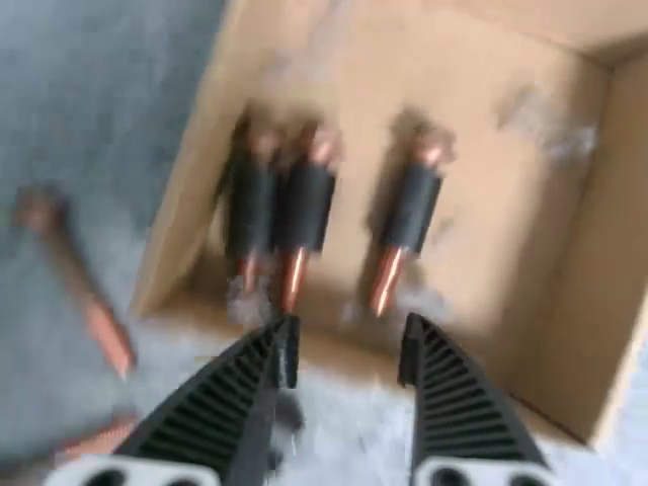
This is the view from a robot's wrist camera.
From the lens, the point at 243,157 is about 6.4 in away.
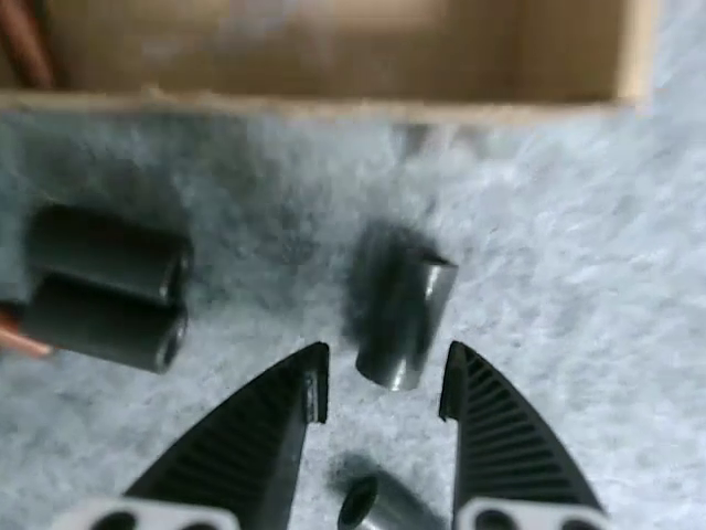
From the lens, the point at 516,359 is about 5.4 in away.
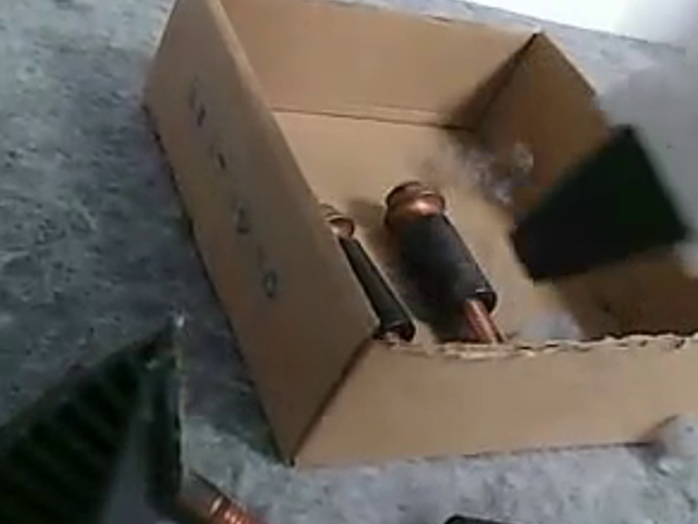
From the lens, the point at 625,427 is about 12.6 in away.
